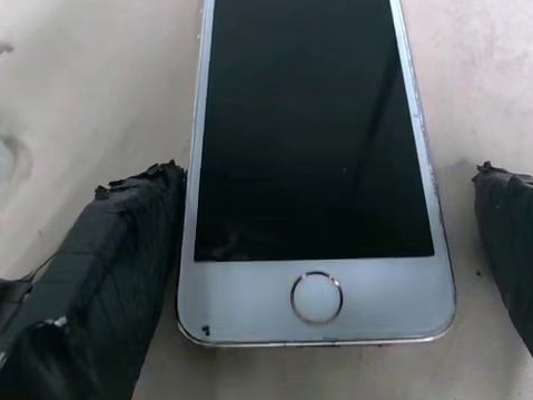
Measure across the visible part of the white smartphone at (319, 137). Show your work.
Real size ≈ 5.5 cm
Edge pixels: (192, 141), (423, 135)
Size in pixels = sqrt((423 - 192)^2 + (141 - 135)^2) = 231 px
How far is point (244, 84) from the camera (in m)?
0.109
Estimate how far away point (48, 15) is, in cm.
13.7
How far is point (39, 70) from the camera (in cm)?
12.5
